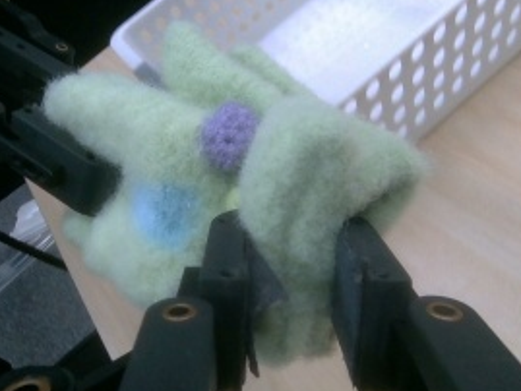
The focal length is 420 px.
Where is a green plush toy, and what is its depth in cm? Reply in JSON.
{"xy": [223, 142], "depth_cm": 9.4}
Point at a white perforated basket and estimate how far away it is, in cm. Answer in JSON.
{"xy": [427, 64], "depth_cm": 21.4}
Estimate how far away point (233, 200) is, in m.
0.100
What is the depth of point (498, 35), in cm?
23.9
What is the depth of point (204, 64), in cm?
10.6
